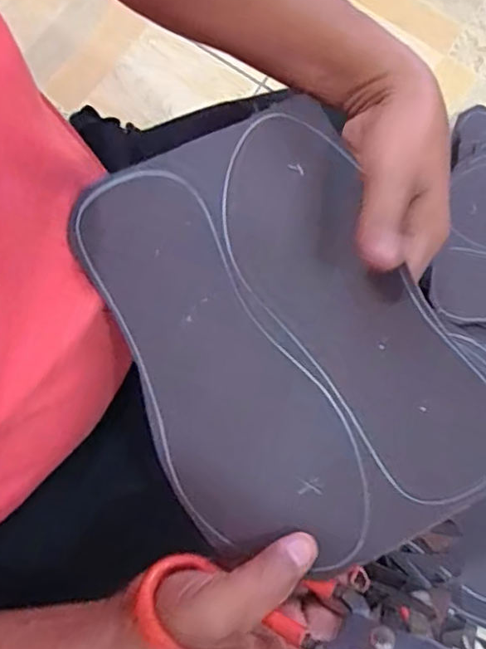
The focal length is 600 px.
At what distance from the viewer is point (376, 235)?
308 millimetres

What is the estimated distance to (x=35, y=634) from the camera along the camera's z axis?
1.095 ft

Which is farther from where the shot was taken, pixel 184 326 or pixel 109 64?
pixel 109 64

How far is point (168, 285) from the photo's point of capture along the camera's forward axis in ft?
1.153

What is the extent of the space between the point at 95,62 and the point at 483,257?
475 mm

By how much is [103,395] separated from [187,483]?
0.086 meters

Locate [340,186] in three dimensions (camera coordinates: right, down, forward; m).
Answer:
(0.060, -0.084, 0.358)

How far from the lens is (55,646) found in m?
0.324

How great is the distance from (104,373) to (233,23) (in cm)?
22.4

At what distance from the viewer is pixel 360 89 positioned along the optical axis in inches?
13.47

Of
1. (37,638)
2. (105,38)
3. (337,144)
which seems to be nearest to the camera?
(37,638)

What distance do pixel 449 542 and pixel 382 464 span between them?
0.810 feet

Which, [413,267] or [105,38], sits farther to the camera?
[105,38]

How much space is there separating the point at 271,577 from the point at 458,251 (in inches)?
15.60

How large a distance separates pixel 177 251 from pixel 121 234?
0.106 feet

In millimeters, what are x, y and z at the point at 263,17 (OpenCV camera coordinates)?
(13, -180, 347)

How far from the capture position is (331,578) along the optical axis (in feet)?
1.037

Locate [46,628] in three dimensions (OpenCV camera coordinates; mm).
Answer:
(-101, 159, 337)

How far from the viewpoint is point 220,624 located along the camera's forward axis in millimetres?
295

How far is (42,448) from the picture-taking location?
376 mm

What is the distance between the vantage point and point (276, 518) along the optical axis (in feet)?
1.073

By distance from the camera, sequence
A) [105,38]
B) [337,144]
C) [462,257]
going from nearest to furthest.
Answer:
1. [337,144]
2. [462,257]
3. [105,38]
